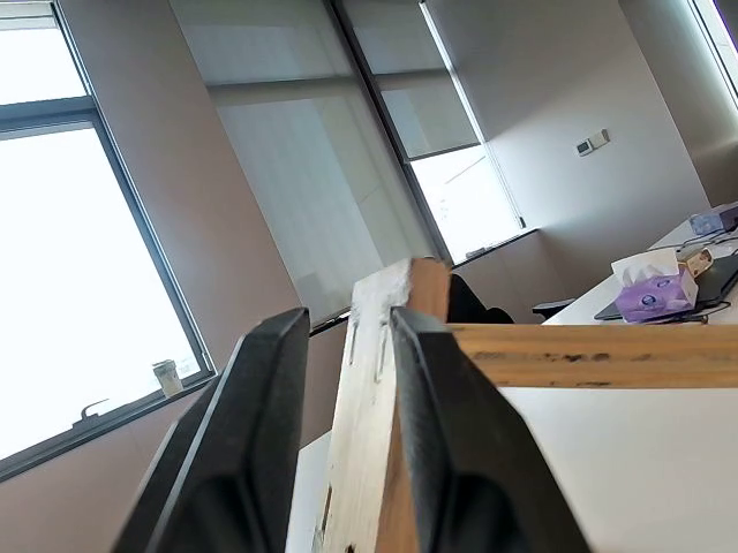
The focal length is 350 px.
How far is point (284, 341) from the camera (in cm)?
7.4
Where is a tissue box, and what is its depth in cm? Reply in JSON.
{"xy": [657, 296], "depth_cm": 68.4}
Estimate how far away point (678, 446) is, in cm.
38.5
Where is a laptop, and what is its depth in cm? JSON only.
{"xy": [710, 285], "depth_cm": 72.0}
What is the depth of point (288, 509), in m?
0.075
